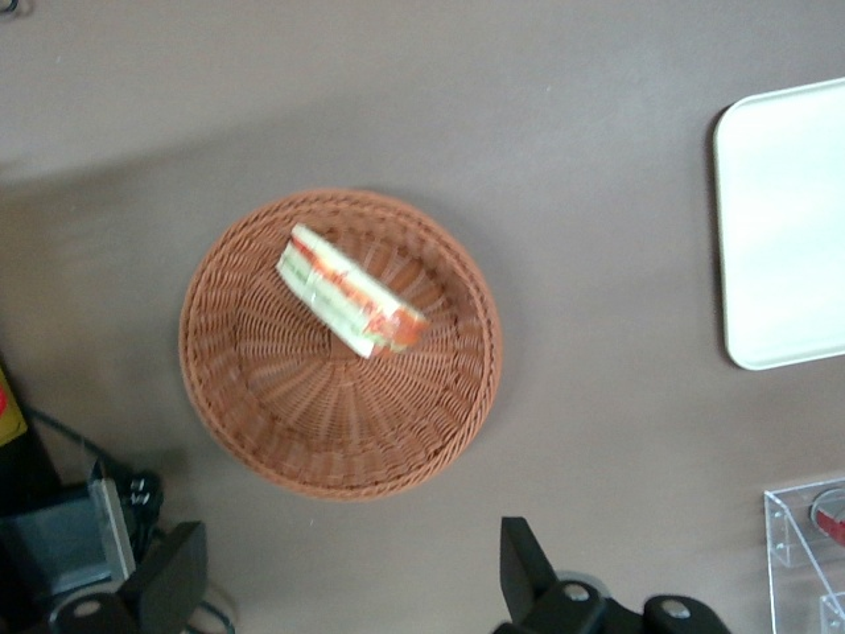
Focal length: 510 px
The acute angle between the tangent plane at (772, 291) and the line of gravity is 89°.
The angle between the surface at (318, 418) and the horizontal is 8°.
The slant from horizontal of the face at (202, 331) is 43°.
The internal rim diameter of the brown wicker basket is 263 mm.
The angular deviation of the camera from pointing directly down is 9°.
